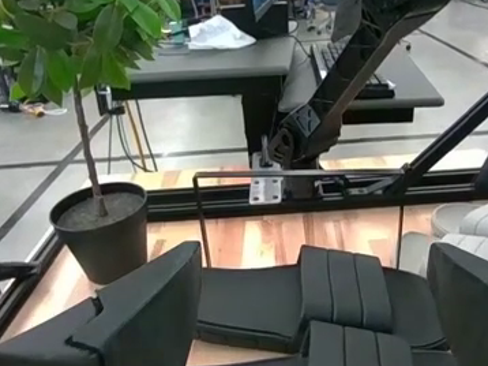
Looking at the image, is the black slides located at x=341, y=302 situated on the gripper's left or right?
Right.
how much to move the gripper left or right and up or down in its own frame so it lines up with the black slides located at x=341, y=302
Right 0.043 metres, down 0.164 metres.
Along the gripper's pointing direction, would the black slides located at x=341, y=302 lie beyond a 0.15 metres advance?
Yep.
